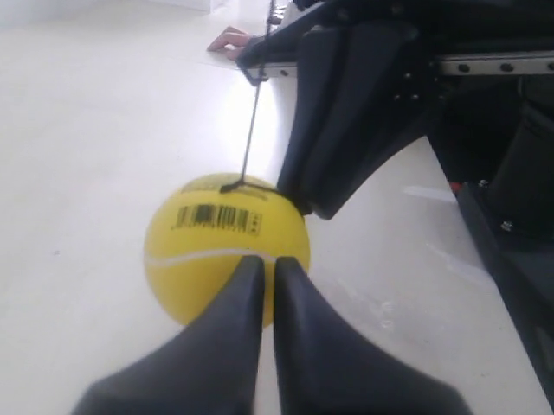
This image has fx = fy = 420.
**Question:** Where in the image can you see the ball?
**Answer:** <207, 252>

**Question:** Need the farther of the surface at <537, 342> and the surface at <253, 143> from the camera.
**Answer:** the surface at <253, 143>

